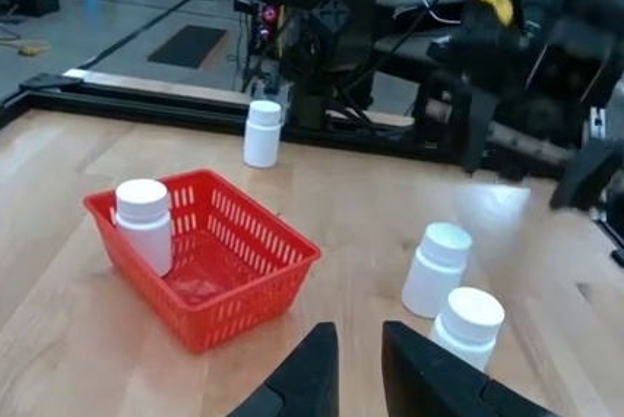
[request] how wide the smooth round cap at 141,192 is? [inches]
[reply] 1.3 in.
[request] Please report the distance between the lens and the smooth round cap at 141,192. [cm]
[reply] 34.6 cm.
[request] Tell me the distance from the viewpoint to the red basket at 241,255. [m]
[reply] 0.405 m.
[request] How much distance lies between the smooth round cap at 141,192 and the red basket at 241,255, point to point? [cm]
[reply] 9.9 cm.
